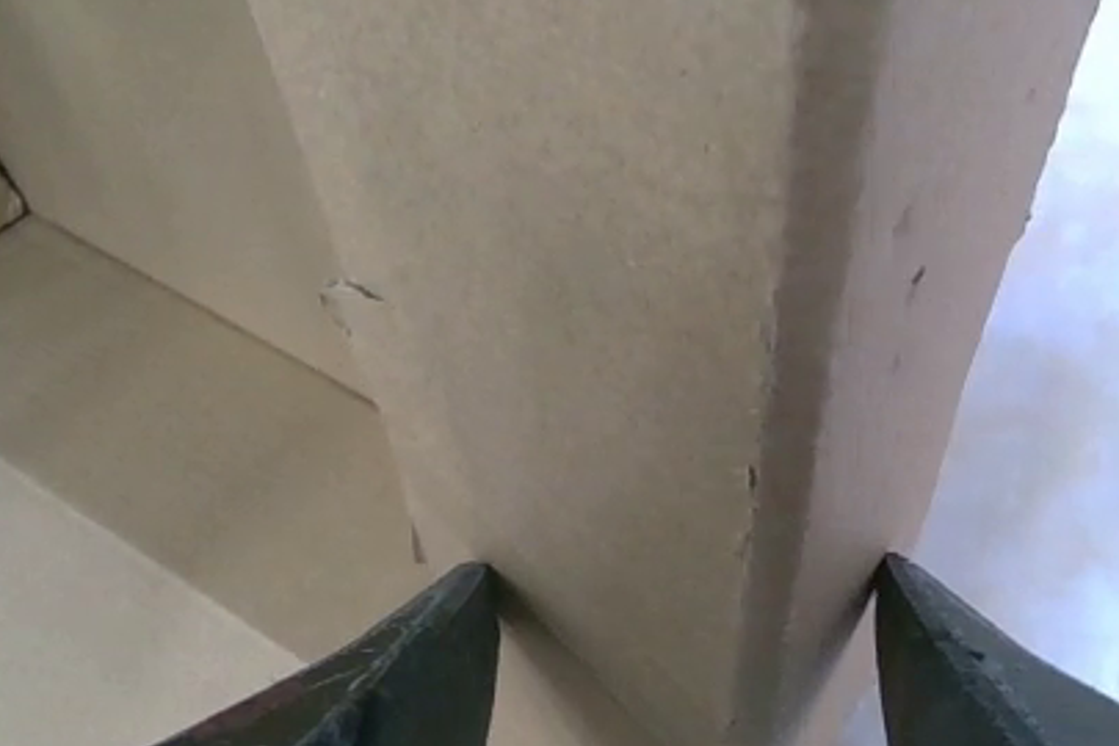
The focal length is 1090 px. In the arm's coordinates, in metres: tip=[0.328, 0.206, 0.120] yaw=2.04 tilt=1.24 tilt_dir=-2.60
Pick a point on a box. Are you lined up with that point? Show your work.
Box: pixel (606, 183)
Going straight down, the gripper lands at: (688, 587)
Offset right in the image ≈ 0.009 m, ignoring height (the point only appears left of the landing spot because of the viewpoint)
Offset up in the image ≈ 0.012 m
Image right, in the arm's axes = (cos(yaw), sin(yaw)) = (cos(2.04), sin(2.04)) = (-0.452, 0.892)
Image up, in the arm's axes = (-sin(yaw), cos(yaw)) = (-0.892, -0.452)
Move = offset right × image right + offset up × image up = 0.009 × (-0.452, 0.892) + 0.012 × (-0.892, -0.452) = (-0.015, 0.003) m
New position = tip + move = (0.328, 0.206) + (-0.015, 0.003) = (0.313, 0.209) m
Distance to move = √((-0.015)² + 0.003²) = 0.015 m
Lined up (within 0.02 m)? 0.015 < 0.02, so yes
